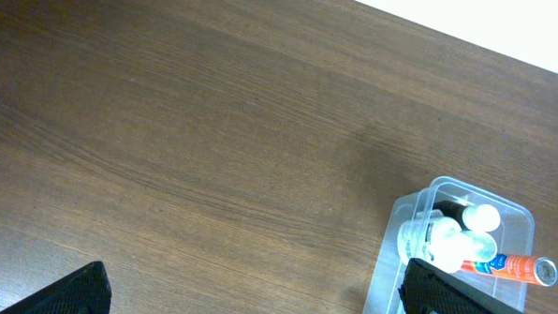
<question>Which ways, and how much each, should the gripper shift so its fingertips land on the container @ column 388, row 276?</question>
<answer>Right by 17.9 centimeters, down by 24.6 centimeters and forward by 24.0 centimeters</answer>
